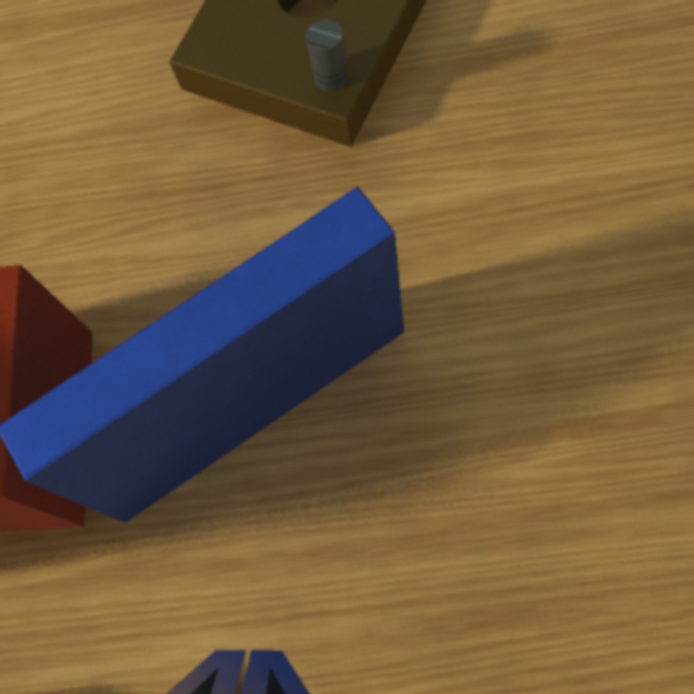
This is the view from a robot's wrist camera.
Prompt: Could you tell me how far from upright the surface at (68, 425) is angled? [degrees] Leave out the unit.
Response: 90

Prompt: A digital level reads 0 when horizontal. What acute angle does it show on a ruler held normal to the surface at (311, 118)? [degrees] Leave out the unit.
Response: 1

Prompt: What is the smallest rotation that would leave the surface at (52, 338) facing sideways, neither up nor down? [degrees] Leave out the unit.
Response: 0

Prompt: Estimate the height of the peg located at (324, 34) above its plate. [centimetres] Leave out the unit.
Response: 2.2

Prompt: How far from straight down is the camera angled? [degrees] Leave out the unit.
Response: 21

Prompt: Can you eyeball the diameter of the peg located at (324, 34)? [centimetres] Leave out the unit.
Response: 1.2

